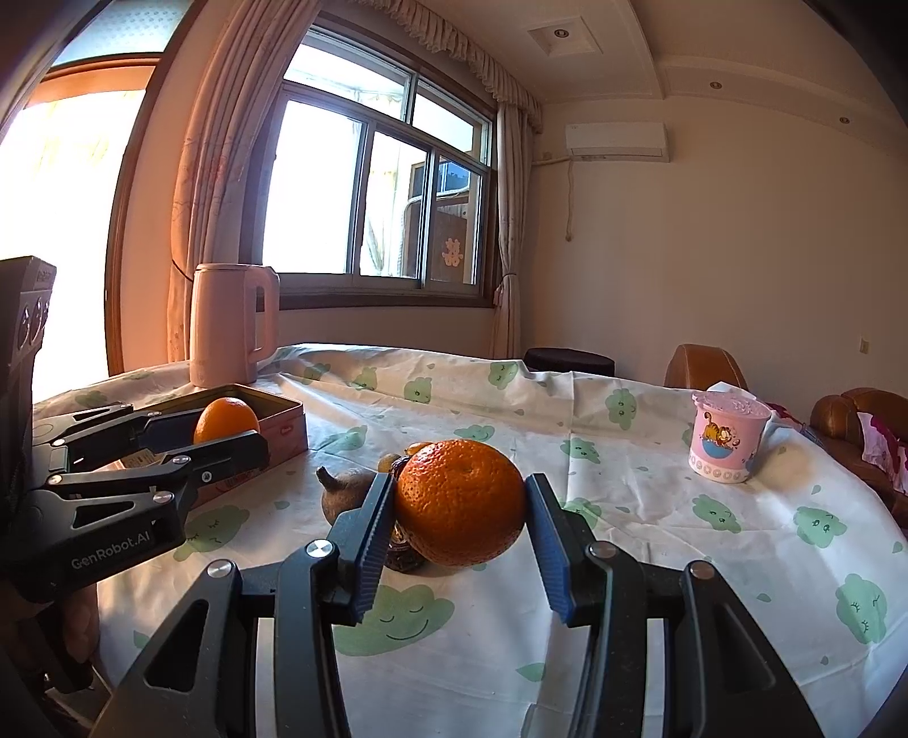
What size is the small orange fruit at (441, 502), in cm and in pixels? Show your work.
Real size ~ 4.2 cm
Edges: (395, 502), (525, 502)
Size in the image = 525 - 395 = 130 px
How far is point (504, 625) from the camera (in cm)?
14.9
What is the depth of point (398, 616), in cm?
15.3
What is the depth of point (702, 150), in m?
1.585
